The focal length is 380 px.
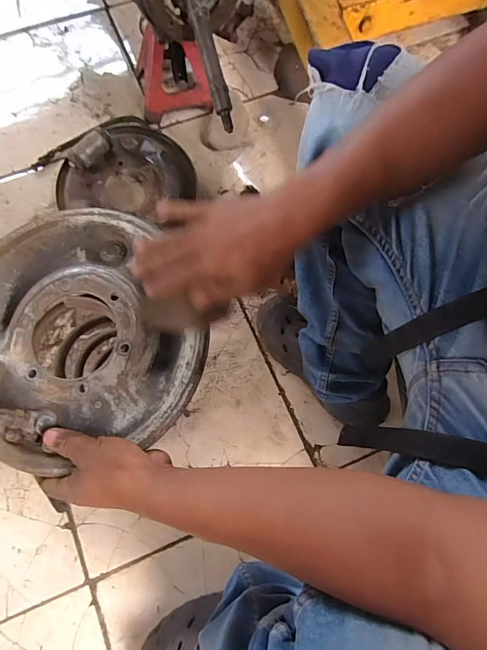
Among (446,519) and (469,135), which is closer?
(446,519)

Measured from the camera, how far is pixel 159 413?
35.8 centimetres

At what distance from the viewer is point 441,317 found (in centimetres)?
36.5

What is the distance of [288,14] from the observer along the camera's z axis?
0.812 m

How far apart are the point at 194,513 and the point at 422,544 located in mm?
163

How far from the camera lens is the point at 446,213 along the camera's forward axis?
0.374m

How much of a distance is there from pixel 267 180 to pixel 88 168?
0.359 metres

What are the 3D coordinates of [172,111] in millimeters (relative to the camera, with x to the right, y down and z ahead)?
(-156, -463, 910)

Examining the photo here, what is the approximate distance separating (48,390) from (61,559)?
1.235 feet

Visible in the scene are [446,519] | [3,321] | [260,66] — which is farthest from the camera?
[260,66]

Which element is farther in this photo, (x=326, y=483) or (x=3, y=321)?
(x=3, y=321)

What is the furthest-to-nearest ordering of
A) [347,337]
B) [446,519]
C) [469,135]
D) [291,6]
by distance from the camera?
[291,6] > [347,337] > [469,135] > [446,519]

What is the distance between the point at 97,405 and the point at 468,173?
0.416m

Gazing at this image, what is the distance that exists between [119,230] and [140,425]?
20.8 centimetres

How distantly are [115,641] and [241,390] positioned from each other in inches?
17.08

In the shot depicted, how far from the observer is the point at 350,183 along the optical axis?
32.8 cm

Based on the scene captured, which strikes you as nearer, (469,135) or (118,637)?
(469,135)

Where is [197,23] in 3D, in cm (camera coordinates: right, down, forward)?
(-6.8, -44.5, 63.2)

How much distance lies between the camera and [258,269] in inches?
13.97

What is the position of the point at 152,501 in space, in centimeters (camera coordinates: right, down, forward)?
(-7.4, 14.5, 30.0)

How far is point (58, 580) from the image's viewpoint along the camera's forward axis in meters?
0.566

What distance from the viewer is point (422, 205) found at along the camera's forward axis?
376 millimetres

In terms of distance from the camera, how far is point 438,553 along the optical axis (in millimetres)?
206
